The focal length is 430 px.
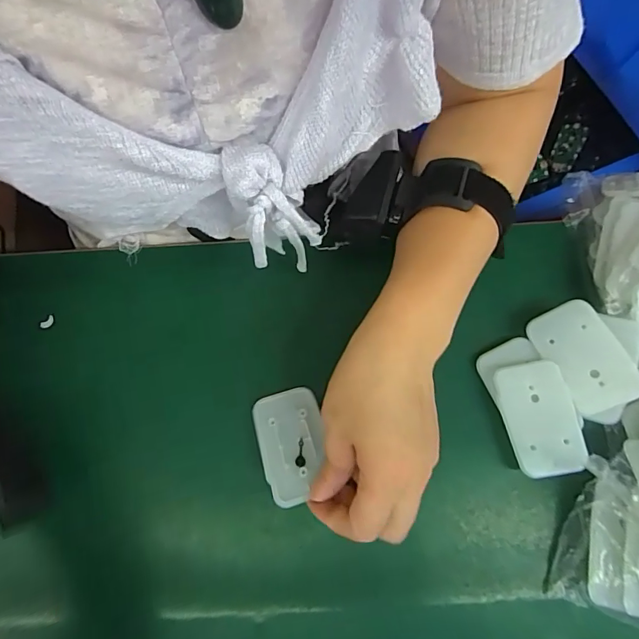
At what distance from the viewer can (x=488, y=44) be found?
229 mm

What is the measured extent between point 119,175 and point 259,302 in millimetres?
150

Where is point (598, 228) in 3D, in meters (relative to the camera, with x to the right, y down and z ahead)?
(0.201, -0.068, 0.321)

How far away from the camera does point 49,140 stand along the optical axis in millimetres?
169

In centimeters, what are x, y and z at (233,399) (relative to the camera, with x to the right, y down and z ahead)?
(-6.5, 5.8, 31.9)

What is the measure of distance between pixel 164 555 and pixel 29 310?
0.198m

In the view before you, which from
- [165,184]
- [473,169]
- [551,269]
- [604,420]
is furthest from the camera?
[551,269]

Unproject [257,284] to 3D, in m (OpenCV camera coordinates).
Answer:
(-0.049, -0.027, 0.324)

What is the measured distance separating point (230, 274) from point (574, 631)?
0.308 metres

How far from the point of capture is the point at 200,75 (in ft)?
0.552

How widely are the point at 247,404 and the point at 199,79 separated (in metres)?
0.220

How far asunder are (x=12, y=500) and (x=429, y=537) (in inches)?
9.71

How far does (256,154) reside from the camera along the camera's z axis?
0.191m

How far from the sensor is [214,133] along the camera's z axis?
0.626 ft

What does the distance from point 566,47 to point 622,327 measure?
0.571 feet

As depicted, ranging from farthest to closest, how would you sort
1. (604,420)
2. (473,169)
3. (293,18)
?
(604,420)
(473,169)
(293,18)

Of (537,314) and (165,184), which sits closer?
(165,184)

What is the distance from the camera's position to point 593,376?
28.6cm

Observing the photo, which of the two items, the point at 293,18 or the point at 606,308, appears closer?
the point at 293,18

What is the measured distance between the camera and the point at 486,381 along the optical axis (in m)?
0.302

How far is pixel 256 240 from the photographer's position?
220mm

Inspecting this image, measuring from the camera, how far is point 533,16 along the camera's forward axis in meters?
0.218

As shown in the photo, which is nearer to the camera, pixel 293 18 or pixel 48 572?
pixel 293 18
